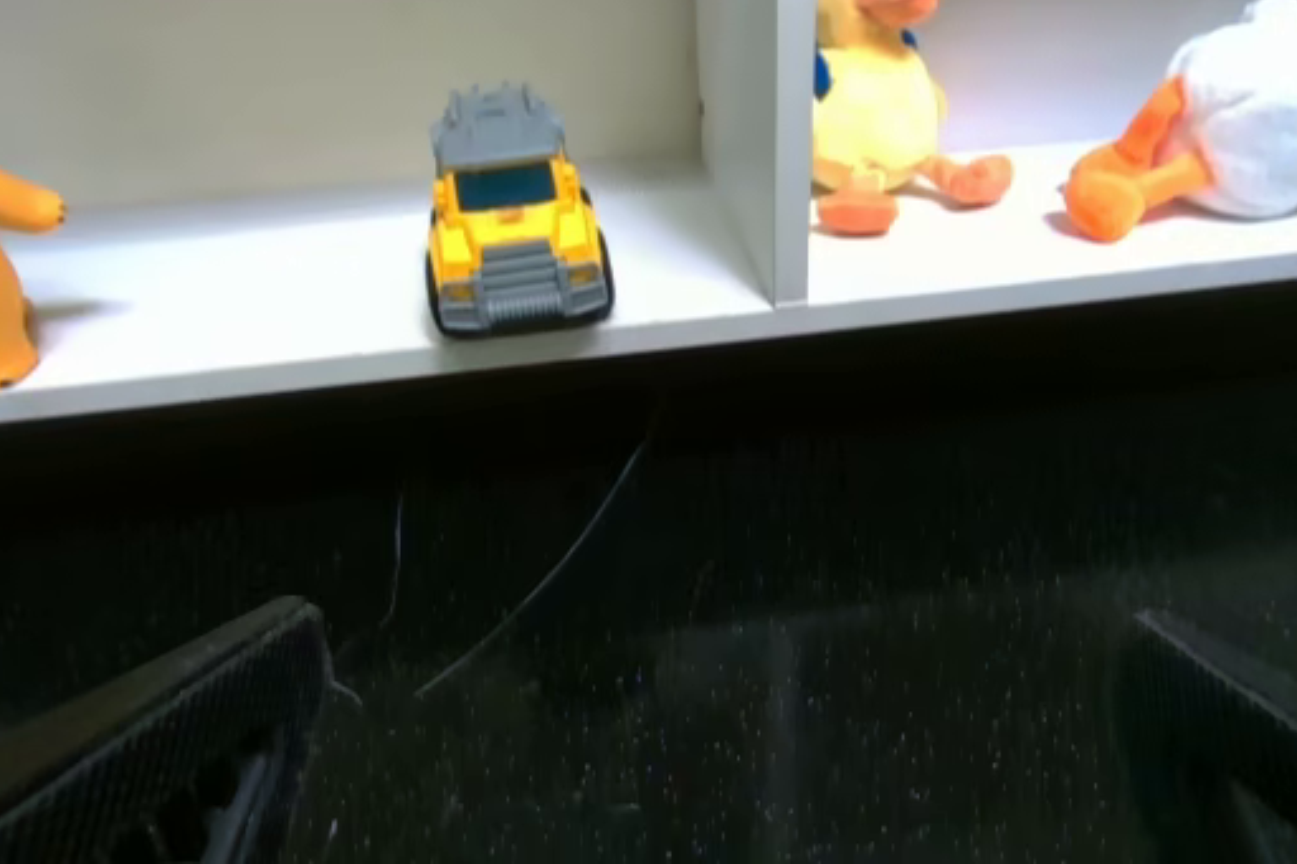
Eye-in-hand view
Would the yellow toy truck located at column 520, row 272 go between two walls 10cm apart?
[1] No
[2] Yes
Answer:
2
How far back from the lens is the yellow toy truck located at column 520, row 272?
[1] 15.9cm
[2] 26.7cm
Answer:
2
